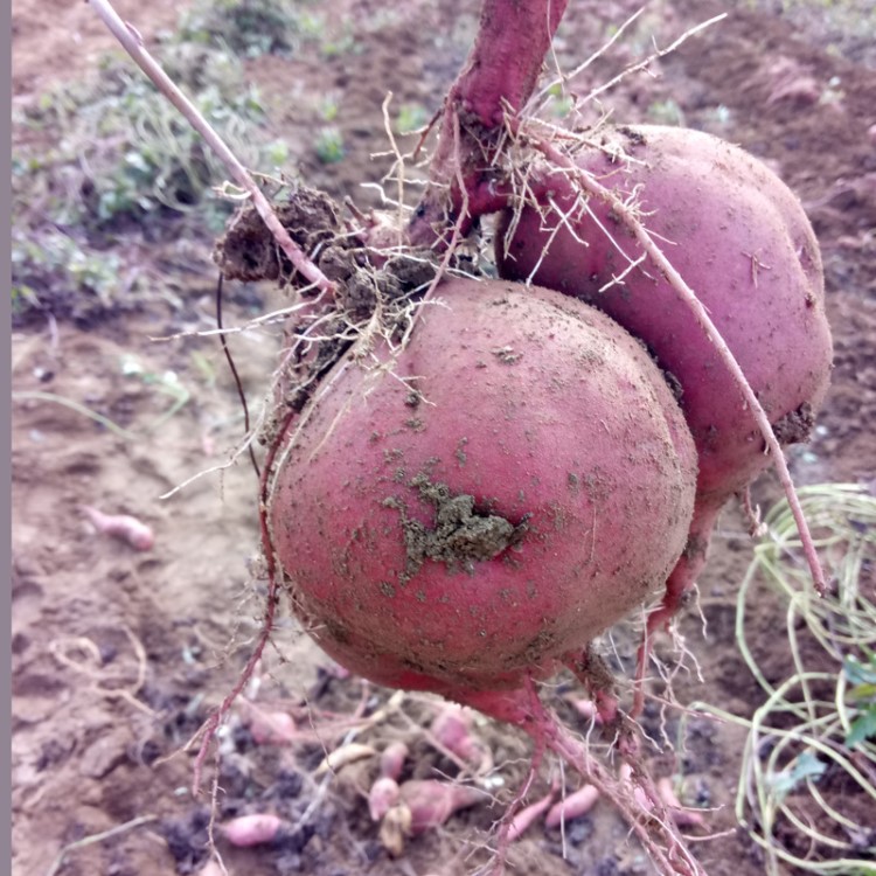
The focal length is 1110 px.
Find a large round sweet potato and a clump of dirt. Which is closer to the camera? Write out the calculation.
Large round sweet potato: at (482, 491), depth: about 33.9 cm
Clump of dirt: at (326, 254), depth: about 38.3 cm
Compare the depths: 33.9 < 38.3
Closer to the camera: large round sweet potato
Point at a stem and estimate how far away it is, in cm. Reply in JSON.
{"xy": [709, 332], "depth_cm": 35.7}
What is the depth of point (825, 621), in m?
0.567
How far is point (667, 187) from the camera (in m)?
0.393
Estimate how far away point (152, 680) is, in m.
0.558
